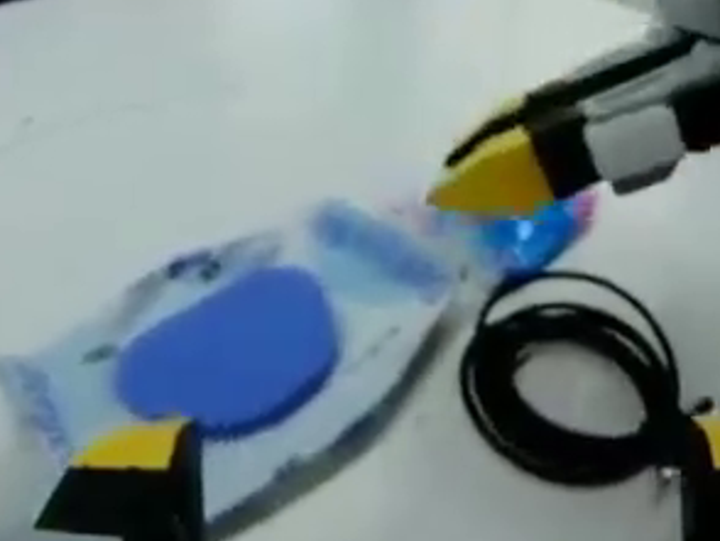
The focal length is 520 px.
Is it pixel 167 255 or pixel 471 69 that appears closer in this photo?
pixel 167 255

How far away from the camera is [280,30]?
24.17 inches

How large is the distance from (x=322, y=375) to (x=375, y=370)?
23 mm

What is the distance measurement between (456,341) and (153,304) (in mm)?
150

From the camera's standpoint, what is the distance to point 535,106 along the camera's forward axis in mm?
206

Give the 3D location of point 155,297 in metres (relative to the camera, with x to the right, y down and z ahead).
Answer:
(-0.103, 0.015, 0.247)

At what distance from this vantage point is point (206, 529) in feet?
0.544

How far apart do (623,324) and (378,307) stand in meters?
0.127

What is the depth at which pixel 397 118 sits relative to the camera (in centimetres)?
44.0

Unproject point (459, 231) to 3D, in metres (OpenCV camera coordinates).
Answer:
(0.055, -0.022, 0.287)

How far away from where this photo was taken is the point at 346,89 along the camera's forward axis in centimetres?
47.9

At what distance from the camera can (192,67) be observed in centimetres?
48.9

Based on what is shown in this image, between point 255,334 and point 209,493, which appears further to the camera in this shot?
point 255,334

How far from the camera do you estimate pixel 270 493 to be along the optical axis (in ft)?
0.595

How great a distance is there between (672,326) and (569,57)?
583 millimetres

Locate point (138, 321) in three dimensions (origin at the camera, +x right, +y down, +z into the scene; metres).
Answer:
(-0.105, 0.026, 0.231)

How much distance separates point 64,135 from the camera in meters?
0.359

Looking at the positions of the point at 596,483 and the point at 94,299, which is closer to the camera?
the point at 596,483

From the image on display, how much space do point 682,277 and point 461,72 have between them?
0.370m

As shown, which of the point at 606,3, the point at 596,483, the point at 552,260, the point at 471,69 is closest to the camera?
the point at 596,483

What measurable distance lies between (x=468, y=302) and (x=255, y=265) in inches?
4.46

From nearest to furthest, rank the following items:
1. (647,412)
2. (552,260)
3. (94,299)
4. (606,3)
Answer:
(647,412), (94,299), (552,260), (606,3)

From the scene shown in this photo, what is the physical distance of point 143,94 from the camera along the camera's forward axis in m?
0.428
